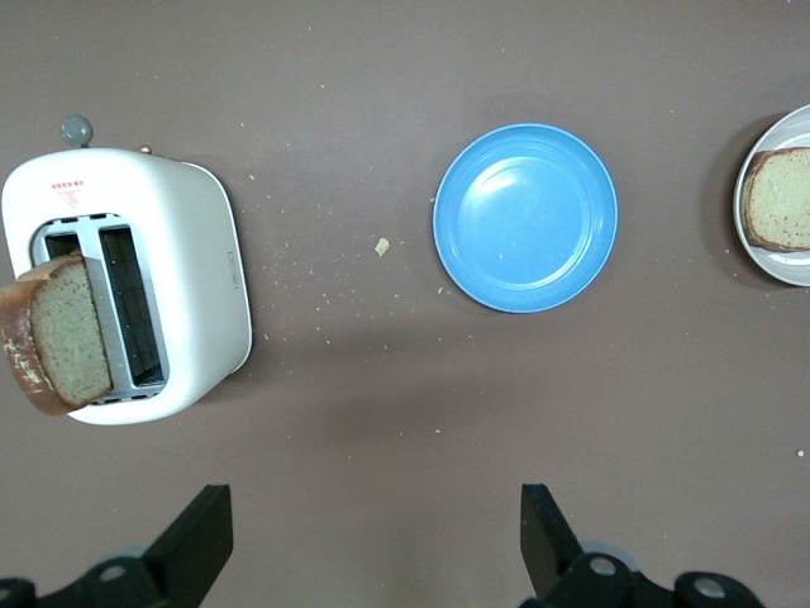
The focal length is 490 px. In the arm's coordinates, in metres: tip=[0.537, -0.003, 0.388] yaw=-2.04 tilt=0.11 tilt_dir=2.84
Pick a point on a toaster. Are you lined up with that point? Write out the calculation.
Toaster: pixel (190, 279)
Spot straight below the gripper: (393, 295)
Offset right in the image ≈ -0.163 m
Offset up in the image ≈ 0.042 m
Image right, in the arm's axes = (cos(yaw), sin(yaw)) = (cos(-2.04), sin(-2.04)) = (-0.452, -0.892)
Image up, in the arm's axes = (-sin(yaw), cos(yaw)) = (0.892, -0.452)
Move = offset right * image right + offset up * image up = -0.163 * (-0.452, -0.892) + 0.042 * (0.892, -0.452) = (0.111, 0.126) m
Goal = tip + move = (0.537, -0.003) + (0.111, 0.126) = (0.648, 0.123) m
Length of the move = sqrt(0.111^2 + 0.126^2) = 0.168 m
Lined up (within 0.02 m)? 0.168 >= 0.02, so no
